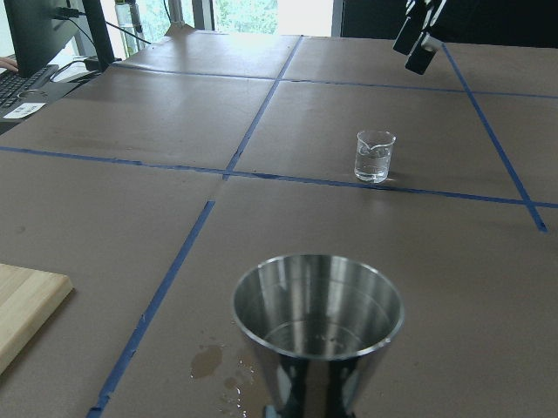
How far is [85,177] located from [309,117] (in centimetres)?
38.6

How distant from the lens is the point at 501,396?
311 mm

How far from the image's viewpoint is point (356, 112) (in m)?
0.75

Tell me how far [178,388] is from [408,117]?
60.7 cm

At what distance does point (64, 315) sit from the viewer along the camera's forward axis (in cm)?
37.2

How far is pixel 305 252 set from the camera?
1.455ft

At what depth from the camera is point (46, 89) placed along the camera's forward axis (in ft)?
3.08

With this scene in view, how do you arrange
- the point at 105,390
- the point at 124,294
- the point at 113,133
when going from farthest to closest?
the point at 113,133 > the point at 124,294 > the point at 105,390

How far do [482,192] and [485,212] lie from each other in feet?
0.15

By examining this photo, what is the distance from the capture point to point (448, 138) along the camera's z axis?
0.66 m

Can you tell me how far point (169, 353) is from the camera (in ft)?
1.12

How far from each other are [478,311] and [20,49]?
2.857 feet

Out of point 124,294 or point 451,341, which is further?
point 124,294

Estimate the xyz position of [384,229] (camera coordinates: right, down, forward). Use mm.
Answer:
(122, 21, 475)

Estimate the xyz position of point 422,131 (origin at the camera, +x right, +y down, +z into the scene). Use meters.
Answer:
(0.242, -0.136, 0.687)

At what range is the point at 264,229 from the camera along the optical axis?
474 mm

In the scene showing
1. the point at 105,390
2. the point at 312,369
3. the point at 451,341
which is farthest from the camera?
the point at 451,341

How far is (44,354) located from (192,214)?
216 millimetres

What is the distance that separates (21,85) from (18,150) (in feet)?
1.94

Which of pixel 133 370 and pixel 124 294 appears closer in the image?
pixel 133 370

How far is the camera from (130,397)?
0.31 m

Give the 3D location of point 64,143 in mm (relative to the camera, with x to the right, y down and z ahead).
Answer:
(-344, -109, 646)

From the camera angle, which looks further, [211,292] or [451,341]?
[211,292]
